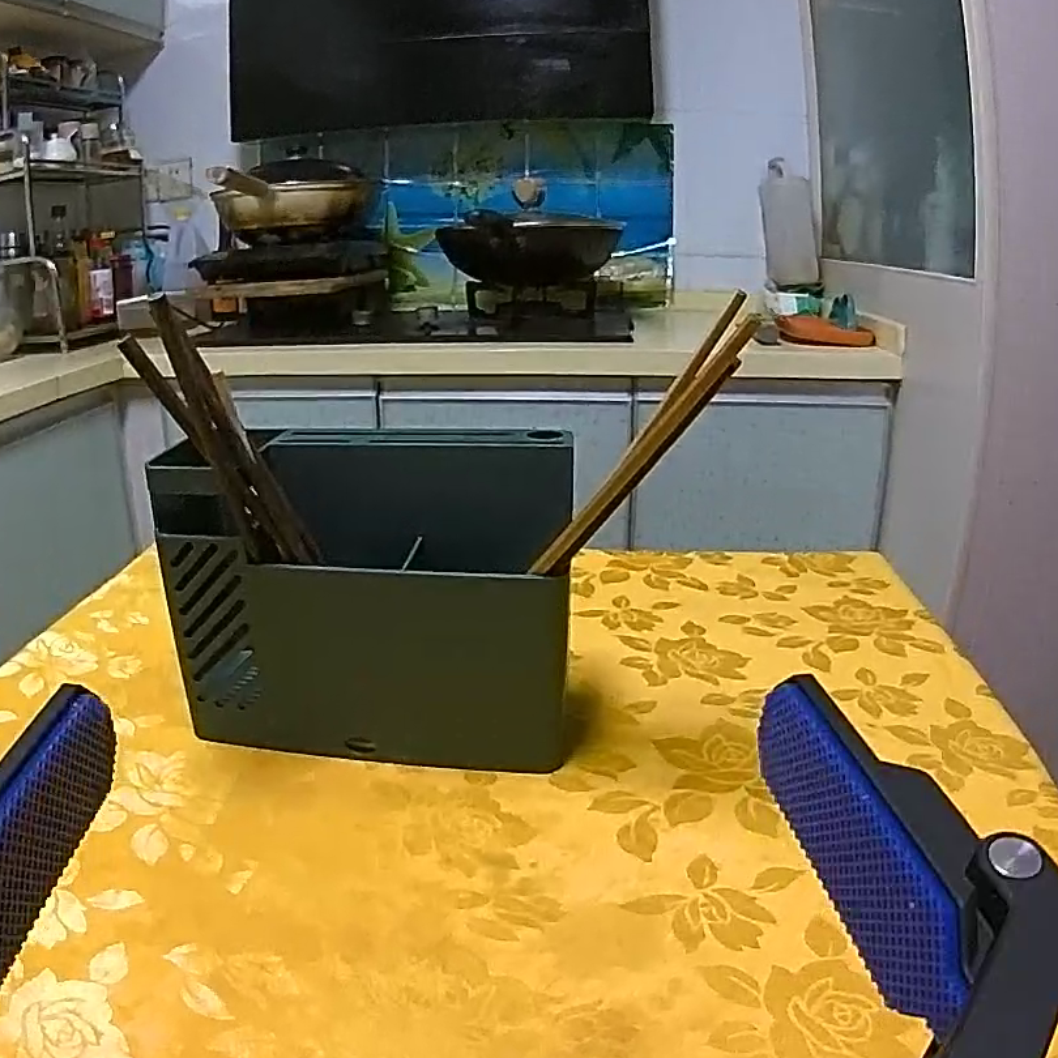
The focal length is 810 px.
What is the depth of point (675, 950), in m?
0.270
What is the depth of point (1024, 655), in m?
0.792
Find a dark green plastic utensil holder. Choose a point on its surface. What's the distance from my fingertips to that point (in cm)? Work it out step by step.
Where the fingertips would meet: at (442, 692), depth ≈ 12.9 cm
Dark green plastic utensil holder: at (417, 647), depth ≈ 38.3 cm
Forward = object depth - fingertip depth = 38.3 - 12.9 = 25.4 cm
Right of the fingertips ≈ -1.0 cm
Down from the fingertips ≈ 4.9 cm
Distance = √(forward² + right² + down²) = √(25.4² + (-1.0)² + 4.9²) = 25.9 cm
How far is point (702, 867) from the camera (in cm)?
31.4
